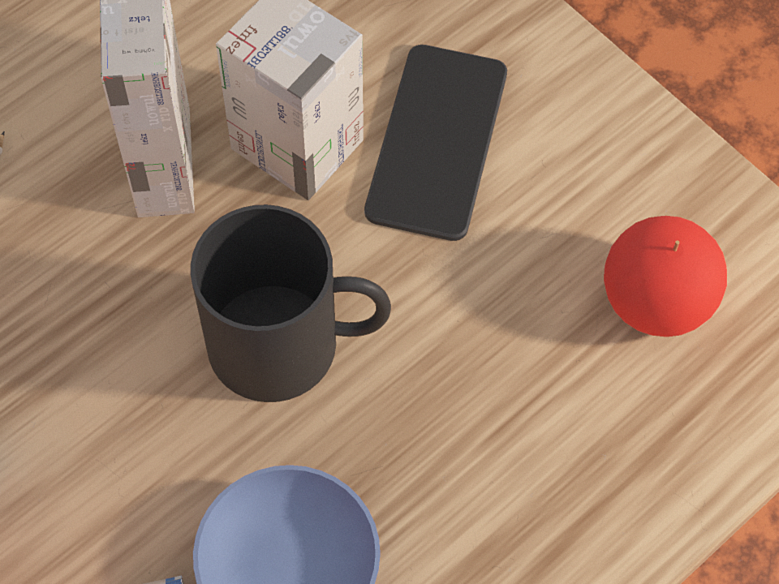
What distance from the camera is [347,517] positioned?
1.015 meters

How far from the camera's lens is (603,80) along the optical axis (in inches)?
46.62

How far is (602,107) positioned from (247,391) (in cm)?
34.4

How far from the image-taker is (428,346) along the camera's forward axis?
108.5 centimetres

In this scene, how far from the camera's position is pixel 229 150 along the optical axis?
1153 mm

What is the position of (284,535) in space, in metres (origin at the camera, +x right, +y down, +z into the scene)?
(-0.067, 0.156, 1.020)

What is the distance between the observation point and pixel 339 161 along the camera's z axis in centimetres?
114.2

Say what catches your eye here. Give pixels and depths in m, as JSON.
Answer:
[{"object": "box", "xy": [293, 91], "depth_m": 1.020}]

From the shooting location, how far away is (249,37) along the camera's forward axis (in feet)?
3.407

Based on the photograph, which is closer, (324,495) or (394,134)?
(324,495)

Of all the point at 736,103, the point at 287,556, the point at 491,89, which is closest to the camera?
the point at 287,556

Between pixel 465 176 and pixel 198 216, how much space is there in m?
0.192

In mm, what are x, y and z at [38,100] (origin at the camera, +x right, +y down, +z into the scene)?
(-258, -141, 1170)

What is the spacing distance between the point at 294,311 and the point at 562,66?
11.17 inches

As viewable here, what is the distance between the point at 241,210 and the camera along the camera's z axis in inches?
39.44

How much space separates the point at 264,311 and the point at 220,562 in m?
0.180

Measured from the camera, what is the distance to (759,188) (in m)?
1.144

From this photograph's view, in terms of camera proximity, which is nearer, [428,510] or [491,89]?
[428,510]
